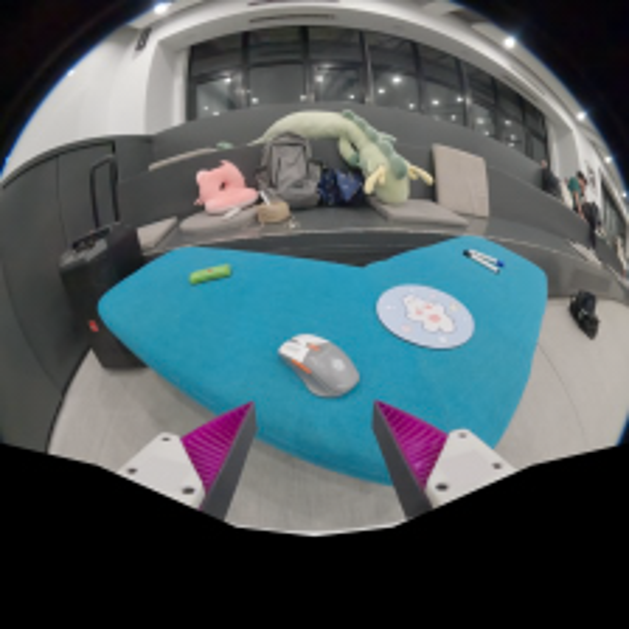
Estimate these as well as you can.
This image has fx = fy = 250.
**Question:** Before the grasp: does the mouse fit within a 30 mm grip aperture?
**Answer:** no

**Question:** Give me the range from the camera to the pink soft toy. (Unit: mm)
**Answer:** roughly 1178 mm

